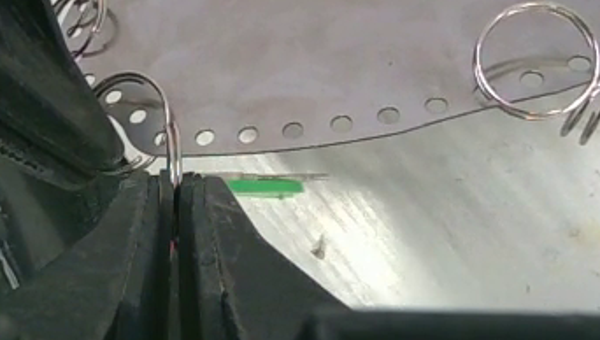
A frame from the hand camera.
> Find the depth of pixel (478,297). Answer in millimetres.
218
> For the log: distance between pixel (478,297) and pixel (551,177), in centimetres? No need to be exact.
4
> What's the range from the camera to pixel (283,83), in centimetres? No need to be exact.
17
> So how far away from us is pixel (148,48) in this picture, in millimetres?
190
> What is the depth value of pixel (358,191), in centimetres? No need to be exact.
23
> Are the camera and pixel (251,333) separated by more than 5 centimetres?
yes
